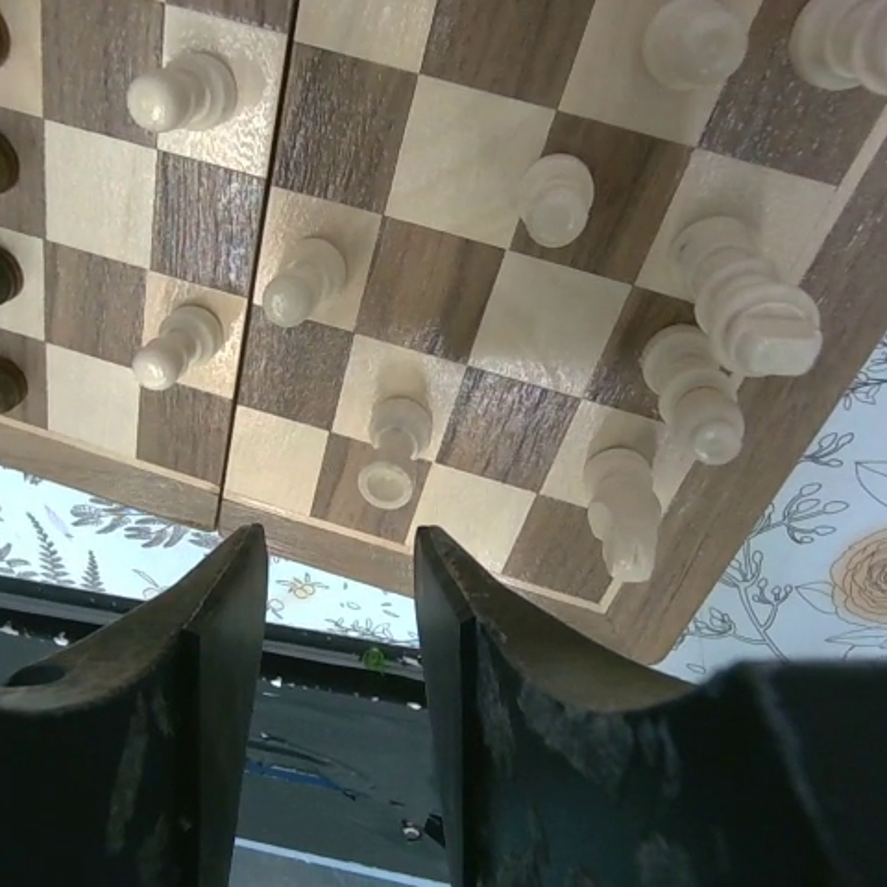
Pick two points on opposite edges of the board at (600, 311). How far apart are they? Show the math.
Actual size ≈ 14.2 cm
Edge pixels: (262, 259), (866, 352)
Size in pixels = √((866 - 262)² + (352 - 259)²) = 611 px
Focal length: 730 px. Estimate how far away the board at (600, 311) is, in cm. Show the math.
Depth = focal length × actual size / size in pixels = 730 × 14.2 / 611 = 17.0 cm
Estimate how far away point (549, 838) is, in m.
0.060
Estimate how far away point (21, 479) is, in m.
0.274
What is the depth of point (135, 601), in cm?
29.6
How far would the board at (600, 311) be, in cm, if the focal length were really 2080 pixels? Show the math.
Depth = focal length × actual size / size in pixels = 2080 × 14.2 / 611 = 48.3 cm
